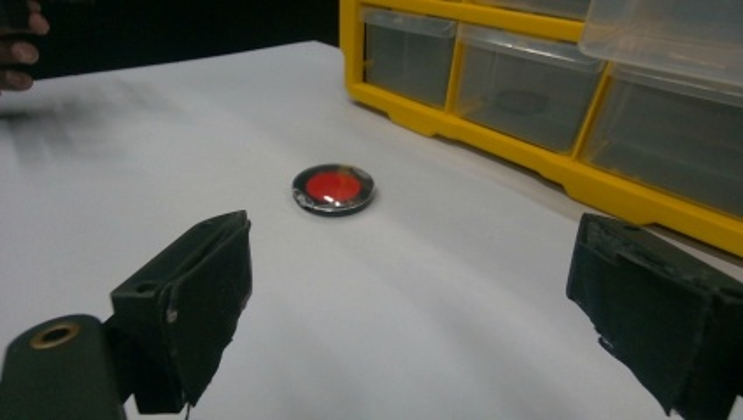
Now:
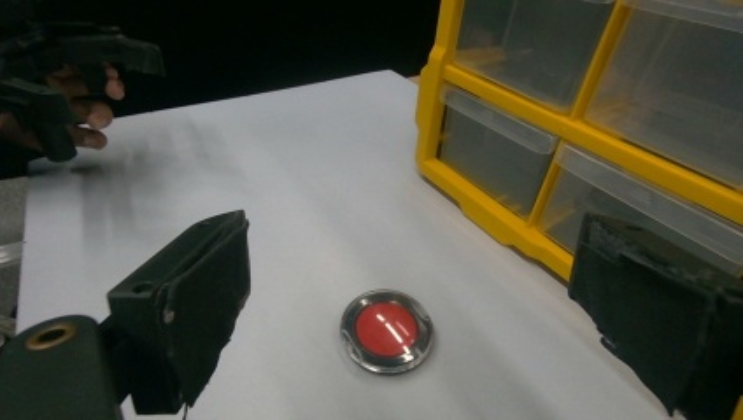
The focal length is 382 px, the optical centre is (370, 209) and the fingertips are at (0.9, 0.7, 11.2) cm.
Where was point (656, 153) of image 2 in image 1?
[527, 10]
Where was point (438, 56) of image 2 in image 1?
out of view
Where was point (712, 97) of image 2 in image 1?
out of view
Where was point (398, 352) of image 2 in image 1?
[345, 198]
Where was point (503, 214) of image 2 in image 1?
[425, 110]
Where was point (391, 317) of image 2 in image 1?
[337, 178]
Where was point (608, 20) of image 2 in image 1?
out of view
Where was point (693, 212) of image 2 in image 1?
[557, 46]
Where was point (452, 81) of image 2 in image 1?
[368, 2]
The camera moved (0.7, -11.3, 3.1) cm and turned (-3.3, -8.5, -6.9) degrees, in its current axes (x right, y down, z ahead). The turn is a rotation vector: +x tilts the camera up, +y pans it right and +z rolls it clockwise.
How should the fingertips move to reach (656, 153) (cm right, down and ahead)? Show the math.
In image 1: (527, 10)
Lens distortion: small
Without the rotation = (527, 10) rotated by (3.3, 8.5, 6.9) degrees = (633, -11)
Disparity in y = -11 − 153 = -164 px
Pixels from centre = -11 − 209 = -220 px
Depth = (focal length × move down − pixels from centre × move ahead) / disparity = (382 × (-11.3) − (-220) × 3.1) / (-164) = (-4316.6 − (-682)) / (-164) = -3634.6 / (-164) = 22.2 cm
Right of the camera ≈ 16.8 cm
Down from the camera ≈ -3.3 cm
Offset = (right, down, depth) − fingertips = (16.8, -3.3, 22.2) − (0.9, 0.7, 11.2) = (15.9, -4.0, 11.0) cm
Between the fingers? no
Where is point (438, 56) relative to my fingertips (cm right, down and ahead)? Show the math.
In image 1: out of view, so can't triangulate
Estimated depth ≈ 32.2 cm
Right of the camera = (x − centre x) × depth / focal length = (438 − 370) × 32.2 / 382 = 5.7 cm
Down from the camera = (y − centre y) × depth / focal length = (56 − 209) × 32.2 / 382 = -12.9 cm
Offset = (right, down, depth) − fingertips = (5.7, -12.9, 32.2) − (0.9, 0.7, 11.2) = (4.8, -13.6, 21.0) cm
Between the fingers? no
